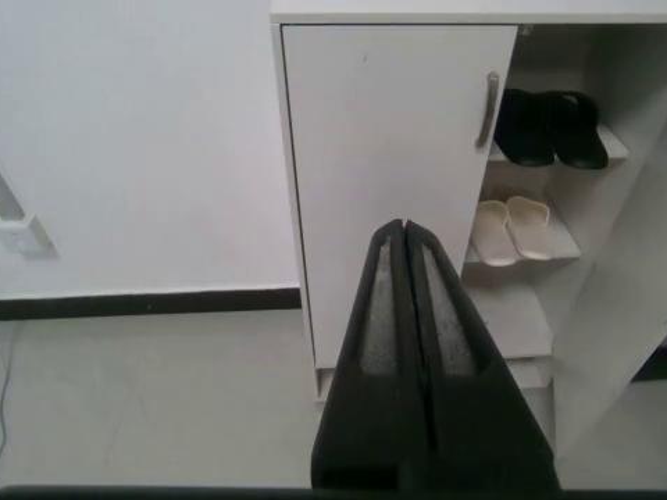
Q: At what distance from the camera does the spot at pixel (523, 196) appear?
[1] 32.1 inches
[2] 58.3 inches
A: [1]
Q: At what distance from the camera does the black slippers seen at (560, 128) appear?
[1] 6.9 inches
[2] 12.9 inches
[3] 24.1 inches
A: [3]
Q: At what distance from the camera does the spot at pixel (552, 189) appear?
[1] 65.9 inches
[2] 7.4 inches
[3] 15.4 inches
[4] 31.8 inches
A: [4]
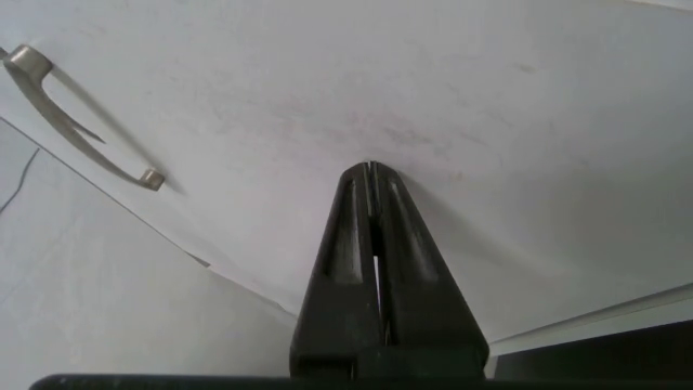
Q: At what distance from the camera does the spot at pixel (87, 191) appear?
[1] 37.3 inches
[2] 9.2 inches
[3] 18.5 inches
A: [1]
